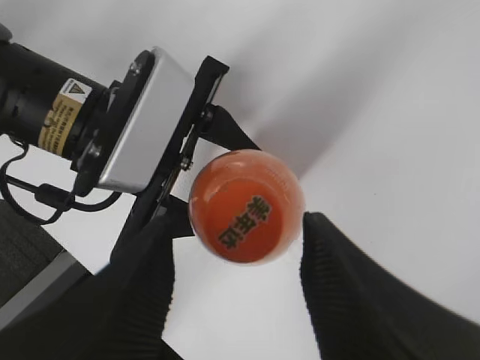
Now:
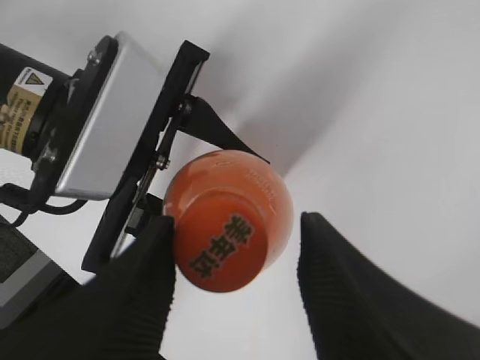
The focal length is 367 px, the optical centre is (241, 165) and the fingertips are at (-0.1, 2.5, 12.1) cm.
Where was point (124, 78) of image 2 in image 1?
[160, 85]
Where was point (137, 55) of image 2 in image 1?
[171, 66]
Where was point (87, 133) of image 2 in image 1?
[127, 132]
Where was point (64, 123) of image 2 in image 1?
[107, 124]
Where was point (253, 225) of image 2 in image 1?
[271, 205]
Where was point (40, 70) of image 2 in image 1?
[81, 81]
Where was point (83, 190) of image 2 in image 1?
[123, 182]
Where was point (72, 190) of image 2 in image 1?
[113, 182]
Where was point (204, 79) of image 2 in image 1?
[223, 91]
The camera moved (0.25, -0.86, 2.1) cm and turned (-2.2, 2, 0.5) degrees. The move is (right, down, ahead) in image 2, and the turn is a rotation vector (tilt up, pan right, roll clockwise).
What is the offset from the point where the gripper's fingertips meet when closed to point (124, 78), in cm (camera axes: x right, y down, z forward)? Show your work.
In image 1: (160, 85)
Lens distortion: small, but the point shifts too little to triangulate reliably
Depth by eye: about 15.2 cm
Right of the camera = (x - centre x) * depth / focal length = (124 - 241) * 15.2 / 367 = -4.8 cm
Down from the camera = (y - centre y) * depth / focal length = (78 - 165) * 15.2 / 367 = -3.6 cm
Offset = (right, down, depth) - fingertips = (-4.8, -3.6, 15.2) - (-0.1, 2.5, 12.1) = (-4.7, -6.1, 3.1) cm
Is that point where the fingertips would close? no
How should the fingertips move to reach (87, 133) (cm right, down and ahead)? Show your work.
In image 1: (127, 132)
Lens distortion: small
With the camera's turn undone = (127, 132) rotated by (2.2, -2, -0.5) degrees = (112, 118)
Disparity in x = 112 - 87 = 25 px
Pixels from centre = 112 - 241 = -129 px
Depth = (focal length * move right - pixels from centre * move ahead) / disparity = (367 * 0.25 - (-129) * 2.1) / 25 = (91.75 - (-270.9)) / 25 = 362.65 / 25 = 14.5 cm
Right of the camera = (x - centre x) * depth / focal length = (87 - 241) * 14.5 / 367 = -6.1 cm
Down from the camera = (y - centre y) * depth / focal length = (133 - 165) * 14.5 / 367 = -1.3 cm
Offset = (right, down, depth) - fingertips = (-6.1, -1.3, 14.5) - (-0.1, 2.5, 12.1) = (-6.0, -3.8, 2.4) cm
Is that point where the fingertips would close? no
